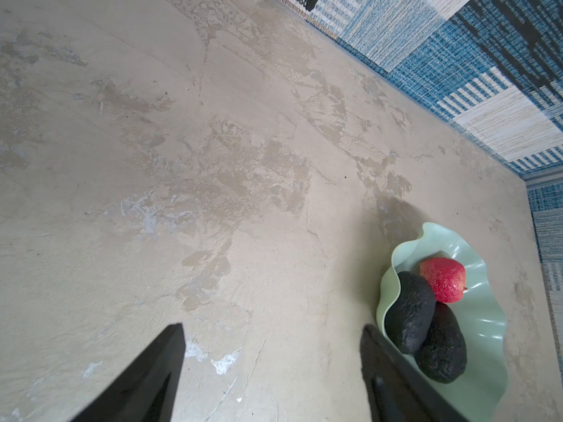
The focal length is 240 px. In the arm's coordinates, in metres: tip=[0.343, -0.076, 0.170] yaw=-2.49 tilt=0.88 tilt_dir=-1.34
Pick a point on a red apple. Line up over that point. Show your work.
Red apple: at (444, 273)
Where the gripper would land: (197, 310)
Gap right in the image ~ 0.304 m
Gap up in the image ~ 0.033 m
Image right, in the arm's axes = (cos(yaw), sin(yaw)) = (cos(-2.49), sin(-2.49)) = (-0.795, -0.606)
Image up, in the arm's axes = (-sin(yaw), cos(yaw)) = (0.606, -0.795)
Move = gap right * image right + gap up * image up = 0.304 * (-0.795, -0.606) + 0.033 * (0.606, -0.795) = (-0.222, -0.210) m
New position = tip + move = (0.343, -0.076) + (-0.222, -0.210) = (0.121, -0.286) m
Distance to move = sqrt((-0.222)**2 + (-0.210)**2) = 0.306 m
Lined up already (within 0.02 m)? 0.306 >= 0.02, so no
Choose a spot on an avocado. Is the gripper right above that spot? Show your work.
Avocado: at (442, 353)
Where the gripper would land: (197, 310)
Gap right in the image ~ 0.278 m
Gap up in the image ~ -0.054 m
Image right, in the arm's axes = (cos(yaw), sin(yaw)) = (cos(-2.49), sin(-2.49)) = (-0.795, -0.606)
Image up, in the arm's axes = (-sin(yaw), cos(yaw)) = (0.606, -0.795)
Move = gap right * image right + gap up * image up = 0.278 * (-0.795, -0.606) + (-0.054) * (0.606, -0.795) = (-0.254, -0.126) m
New position = tip + move = (0.343, -0.076) + (-0.254, -0.126) = (0.089, -0.202) m
Distance to move = sqrt((-0.254)**2 + (-0.126)**2) = 0.284 m
Lined up (within 0.02 m)? 0.284 >= 0.02, so no
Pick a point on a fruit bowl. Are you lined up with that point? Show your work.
Fruit bowl: at (474, 393)
Where the gripper would land: (197, 310)
Gap right in the image ~ 0.349 m
Gap up in the image ~ -0.105 m
Image right, in the arm's axes = (cos(yaw), sin(yaw)) = (cos(-2.49), sin(-2.49)) = (-0.795, -0.606)
Image up, in the arm's axes = (-sin(yaw), cos(yaw)) = (0.606, -0.795)
Move = gap right * image right + gap up * image up = 0.349 * (-0.795, -0.606) + (-0.105) * (0.606, -0.795) = (-0.341, -0.128) m
New position = tip + move = (0.343, -0.076) + (-0.341, -0.128) = (0.002, -0.204) m
Distance to move = sqrt((-0.341)**2 + (-0.128)**2) = 0.364 m
Lined up (within 0.02 m)? 0.364 >= 0.02, so no
